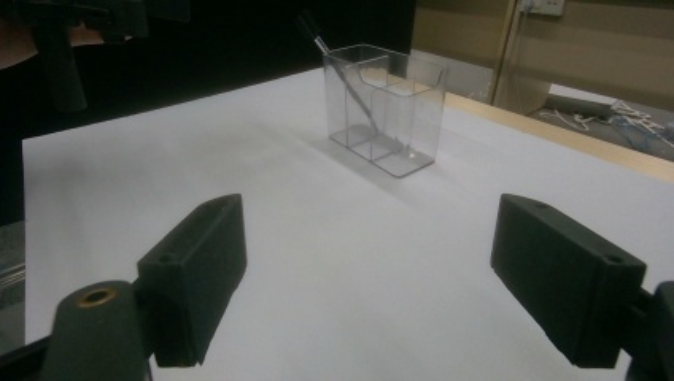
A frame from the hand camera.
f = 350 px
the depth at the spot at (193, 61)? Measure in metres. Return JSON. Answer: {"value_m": 0.875}
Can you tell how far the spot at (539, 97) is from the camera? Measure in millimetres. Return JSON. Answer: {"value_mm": 2004}
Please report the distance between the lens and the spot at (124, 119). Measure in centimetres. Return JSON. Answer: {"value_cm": 48.1}
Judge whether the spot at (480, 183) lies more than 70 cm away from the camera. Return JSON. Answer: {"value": false}
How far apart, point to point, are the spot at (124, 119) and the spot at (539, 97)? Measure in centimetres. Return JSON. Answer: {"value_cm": 217.2}
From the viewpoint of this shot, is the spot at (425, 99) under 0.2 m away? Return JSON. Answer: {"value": false}
